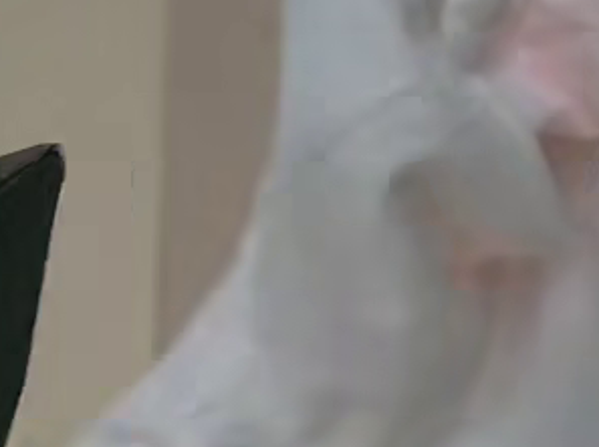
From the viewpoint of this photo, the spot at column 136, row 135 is 40cm away.
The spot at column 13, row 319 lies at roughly 8cm from the camera.
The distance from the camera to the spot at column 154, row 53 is 43cm.
